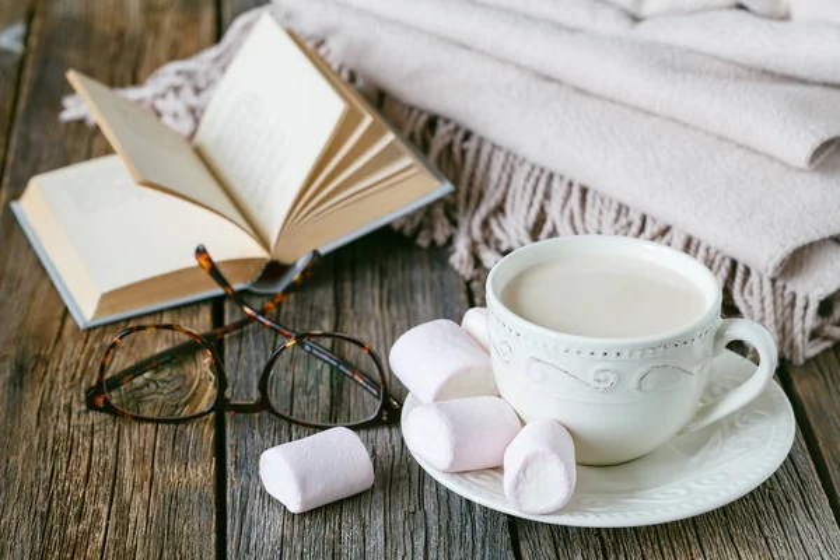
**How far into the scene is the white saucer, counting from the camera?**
66.3 centimeters

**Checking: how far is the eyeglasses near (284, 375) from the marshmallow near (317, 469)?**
10.2 centimeters

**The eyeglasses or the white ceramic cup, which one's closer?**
The white ceramic cup

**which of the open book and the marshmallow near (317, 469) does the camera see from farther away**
The open book

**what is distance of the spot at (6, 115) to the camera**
102.5 centimeters

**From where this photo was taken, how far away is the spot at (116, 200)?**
87.0 centimeters

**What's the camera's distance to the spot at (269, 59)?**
89.2 centimeters

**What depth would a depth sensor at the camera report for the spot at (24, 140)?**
99.0 centimeters

